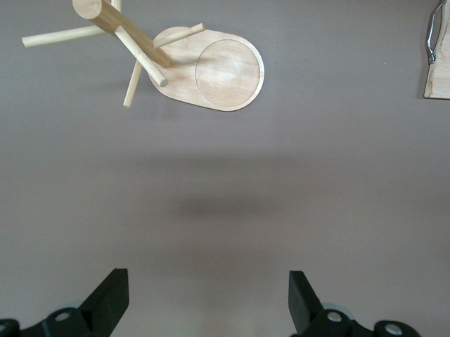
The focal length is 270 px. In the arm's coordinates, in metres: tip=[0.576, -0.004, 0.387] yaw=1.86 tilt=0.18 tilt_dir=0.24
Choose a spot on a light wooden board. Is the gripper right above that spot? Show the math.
Light wooden board: at (214, 71)
Going straight down, the gripper lands at: (223, 151)
Gap right in the image ≈ -0.013 m
Gap up in the image ≈ 0.150 m
Image right, in the arm's axes = (cos(yaw), sin(yaw)) = (cos(1.86), sin(1.86)) = (-0.285, 0.958)
Image up, in the arm's axes = (-sin(yaw), cos(yaw)) = (-0.958, -0.285)
Move = gap right * image right + gap up * image up = -0.013 * (-0.285, 0.958) + 0.150 * (-0.958, -0.285) = (-0.140, -0.055) m
Target = tip + move = (0.576, -0.004) + (-0.140, -0.055) = (0.436, -0.059) m
Distance to move = sqrt((-0.140)^2 + (-0.055)^2) = 0.150 m
Lined up (within 0.02 m)? 0.150 >= 0.02, so no
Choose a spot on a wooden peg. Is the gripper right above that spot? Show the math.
Wooden peg: at (99, 12)
Going straight down, the gripper lands at: (223, 151)
Gap right in the image ≈ -0.092 m
Gap up in the image ≈ 0.174 m
Image right, in the arm's axes = (cos(yaw), sin(yaw)) = (cos(1.86), sin(1.86)) = (-0.285, 0.958)
Image up, in the arm's axes = (-sin(yaw), cos(yaw)) = (-0.958, -0.285)
Move = gap right * image right + gap up * image up = -0.092 * (-0.285, 0.958) + 0.174 * (-0.958, -0.285) = (-0.140, -0.138) m
Target = tip + move = (0.576, -0.004) + (-0.140, -0.138) = (0.436, -0.142) m
Distance to move = sqrt((-0.140)^2 + (-0.138)^2) = 0.197 m
Lined up (within 0.02 m)? 0.197 >= 0.02, so no
